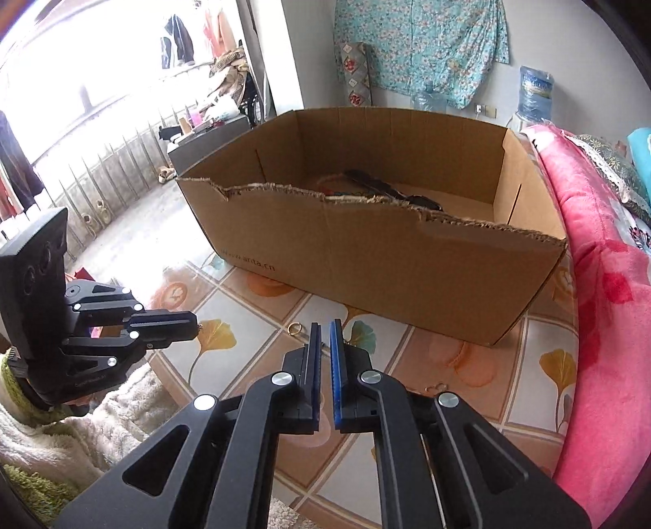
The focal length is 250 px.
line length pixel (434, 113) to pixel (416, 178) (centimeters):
10
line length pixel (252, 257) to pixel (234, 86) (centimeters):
197
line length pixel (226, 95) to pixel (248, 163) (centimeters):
186
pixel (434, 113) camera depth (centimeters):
24
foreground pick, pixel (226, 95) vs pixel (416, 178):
pixel (416, 178)
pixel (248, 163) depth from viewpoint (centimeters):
28
